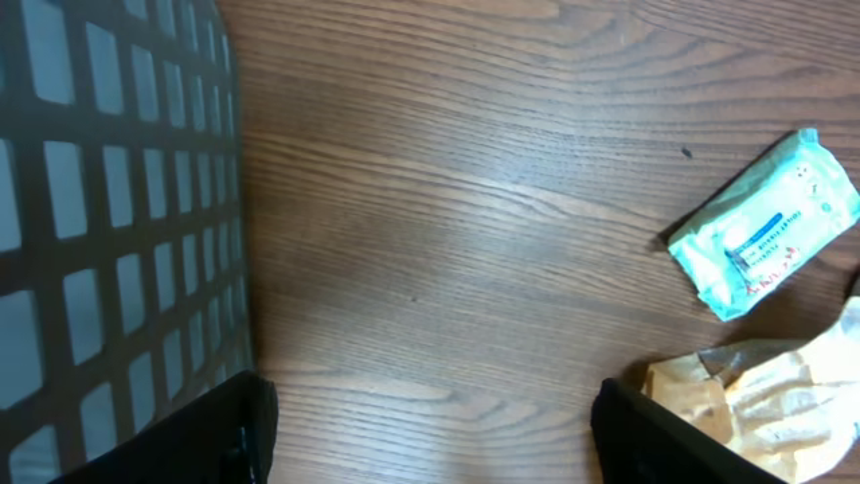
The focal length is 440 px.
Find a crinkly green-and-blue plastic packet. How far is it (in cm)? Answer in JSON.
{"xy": [786, 207], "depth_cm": 29.0}
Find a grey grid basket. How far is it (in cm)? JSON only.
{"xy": [126, 336], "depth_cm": 15.1}
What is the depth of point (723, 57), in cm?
29.7
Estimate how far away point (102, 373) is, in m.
0.14
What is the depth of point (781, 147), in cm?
30.0
